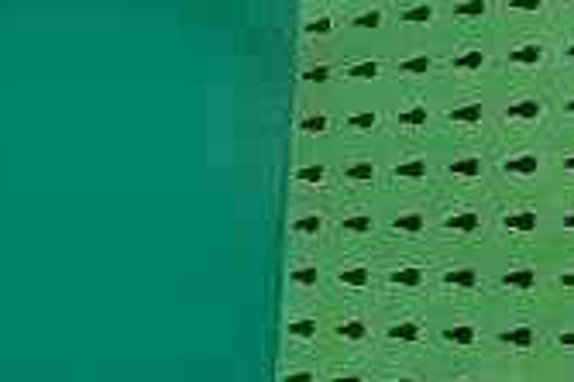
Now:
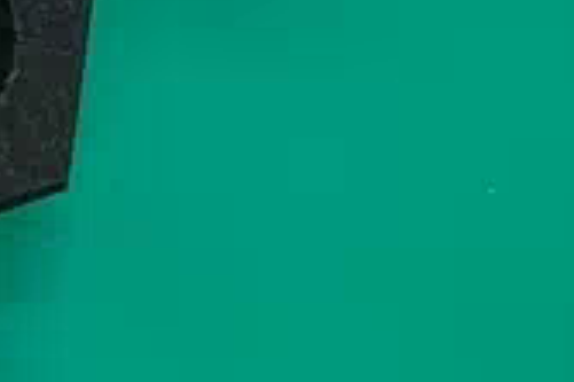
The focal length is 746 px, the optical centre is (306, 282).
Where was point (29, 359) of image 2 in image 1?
out of view
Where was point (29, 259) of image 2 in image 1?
out of view
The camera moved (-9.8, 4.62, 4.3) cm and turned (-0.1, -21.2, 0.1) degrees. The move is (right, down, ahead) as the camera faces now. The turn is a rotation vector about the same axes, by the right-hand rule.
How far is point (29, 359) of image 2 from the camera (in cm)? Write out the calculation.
Match in image 1: out of view, so can't triangulate
Depth: about 33.7 cm
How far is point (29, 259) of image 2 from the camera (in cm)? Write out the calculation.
Match in image 1: out of view, so can't triangulate
Depth: about 33.8 cm
